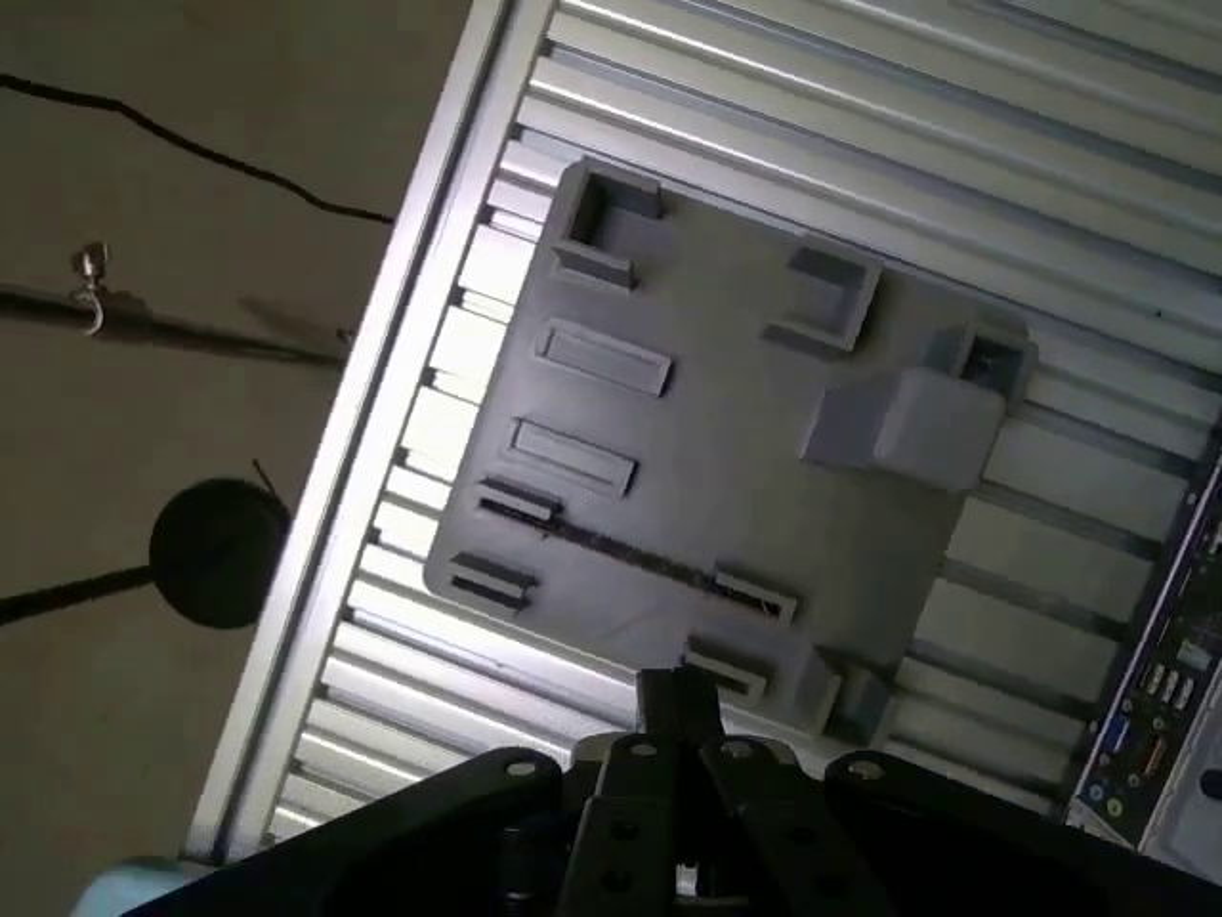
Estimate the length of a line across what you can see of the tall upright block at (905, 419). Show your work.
True span ~ 2.8 cm
Opposite edges: (894, 472), (916, 368)
Span in the image = sqrt((916 - 894)**2 + (472 - 368)**2) = 106 px
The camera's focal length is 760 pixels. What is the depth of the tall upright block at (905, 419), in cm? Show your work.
Distance from the camera = focal length * true span / span in the image = 760 * 2.8 / 106 = 20.1 cm
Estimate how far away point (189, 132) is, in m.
1.164
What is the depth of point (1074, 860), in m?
0.090
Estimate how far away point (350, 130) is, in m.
1.143
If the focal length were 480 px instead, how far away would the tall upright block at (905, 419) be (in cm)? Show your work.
Distance from the camera = focal length * true span / span in the image = 480 * 2.8 / 106 = 12.7 cm
